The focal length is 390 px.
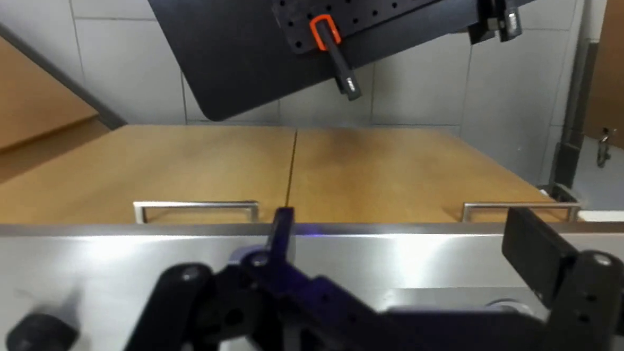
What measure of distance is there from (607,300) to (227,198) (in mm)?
605

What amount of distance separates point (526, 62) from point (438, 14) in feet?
3.099

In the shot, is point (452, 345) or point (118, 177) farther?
point (118, 177)

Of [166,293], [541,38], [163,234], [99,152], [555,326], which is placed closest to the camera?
[555,326]

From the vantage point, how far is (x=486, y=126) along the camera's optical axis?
1.300m

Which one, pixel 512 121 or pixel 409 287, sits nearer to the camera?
pixel 409 287

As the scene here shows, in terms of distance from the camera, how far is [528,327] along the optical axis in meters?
0.088

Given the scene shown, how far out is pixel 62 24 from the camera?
1264mm

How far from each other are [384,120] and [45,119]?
0.954 m

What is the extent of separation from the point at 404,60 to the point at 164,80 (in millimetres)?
794

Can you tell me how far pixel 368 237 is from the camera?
0.459 meters

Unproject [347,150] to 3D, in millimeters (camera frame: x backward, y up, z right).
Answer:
(-955, 63, 87)

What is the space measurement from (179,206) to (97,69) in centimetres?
96.7

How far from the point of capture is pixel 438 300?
491 mm

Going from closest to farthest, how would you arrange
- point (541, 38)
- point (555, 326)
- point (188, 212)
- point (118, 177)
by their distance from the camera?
point (555, 326), point (188, 212), point (118, 177), point (541, 38)

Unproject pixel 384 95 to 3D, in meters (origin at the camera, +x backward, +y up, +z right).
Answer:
(-1.273, 0.261, 0.238)

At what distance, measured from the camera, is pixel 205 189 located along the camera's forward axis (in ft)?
2.301

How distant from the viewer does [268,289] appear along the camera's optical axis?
0.335 feet

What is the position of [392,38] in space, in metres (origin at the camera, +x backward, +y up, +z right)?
(-0.484, 0.171, 0.100)

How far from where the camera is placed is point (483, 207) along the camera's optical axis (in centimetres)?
57.1

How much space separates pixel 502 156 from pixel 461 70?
1.105ft

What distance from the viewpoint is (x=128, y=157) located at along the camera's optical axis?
90.4cm

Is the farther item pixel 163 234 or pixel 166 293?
pixel 163 234
